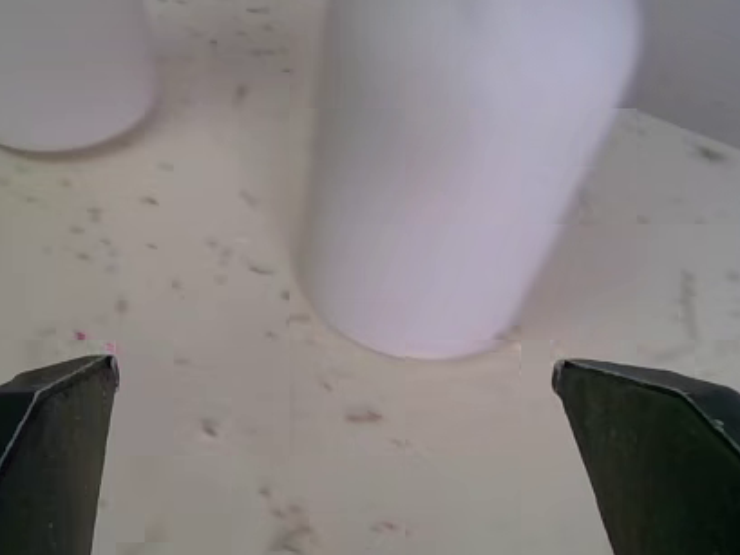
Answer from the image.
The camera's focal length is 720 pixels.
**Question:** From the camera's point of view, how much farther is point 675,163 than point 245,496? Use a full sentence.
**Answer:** Measured from the camera, point 675,163 sits behind point 245,496 by 14 centimeters.

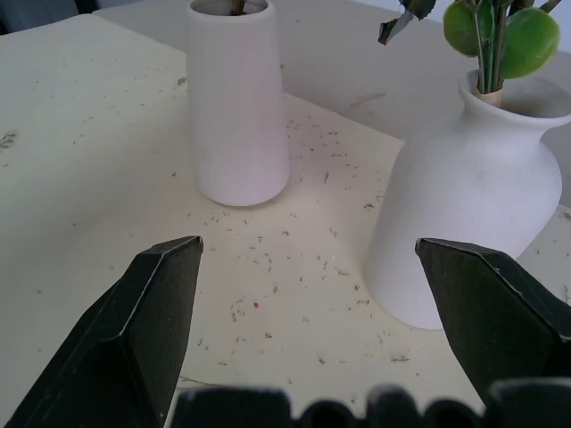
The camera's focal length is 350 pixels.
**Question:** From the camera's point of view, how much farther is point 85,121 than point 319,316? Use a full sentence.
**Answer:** Measured from the camera, point 85,121 sits behind point 319,316 by 15 centimeters.

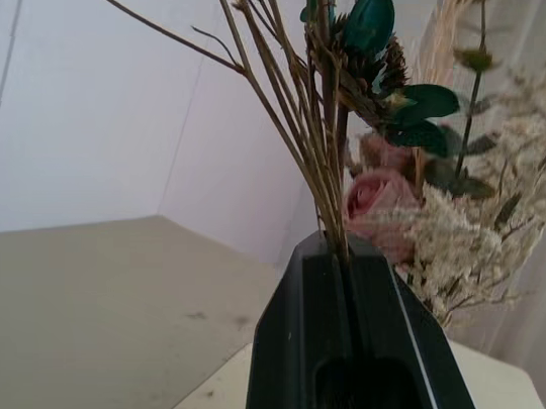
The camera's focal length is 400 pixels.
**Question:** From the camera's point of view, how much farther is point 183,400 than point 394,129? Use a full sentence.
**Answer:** Measured from the camera, point 183,400 sits behind point 394,129 by 25 centimeters.

